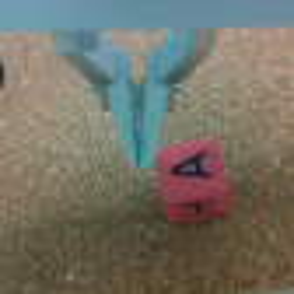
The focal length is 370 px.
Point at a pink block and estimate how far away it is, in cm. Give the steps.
Pixel: (190, 183)
Opposite edges: (185, 144), (200, 216)
Apparent span = √((200 - 185)² + (216 - 144)²) = 74 px
Real span ≈ 4.1 cm
Distance from the camera = focal length × real span / apparent span = 370 × 4.1 / 74 = 20.5 cm
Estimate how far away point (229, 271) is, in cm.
19.9
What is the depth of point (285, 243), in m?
0.201
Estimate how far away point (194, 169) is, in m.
0.193
